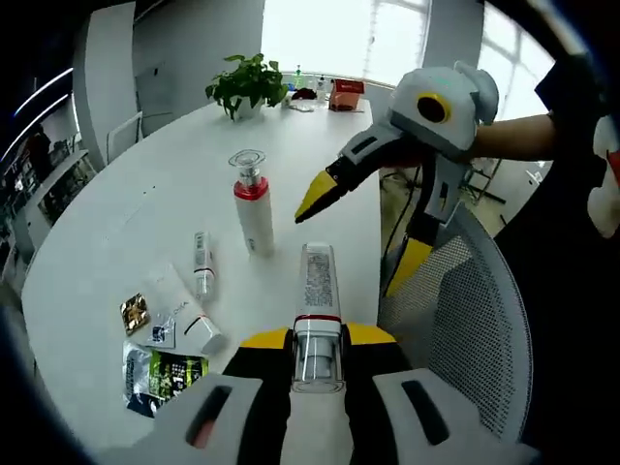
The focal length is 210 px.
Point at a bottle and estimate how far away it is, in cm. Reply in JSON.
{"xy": [250, 189], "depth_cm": 23.6}
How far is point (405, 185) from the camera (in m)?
1.819
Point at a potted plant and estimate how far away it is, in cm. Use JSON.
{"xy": [239, 91], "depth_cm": 68.2}
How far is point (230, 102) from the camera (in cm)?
73.0
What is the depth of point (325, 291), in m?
0.128
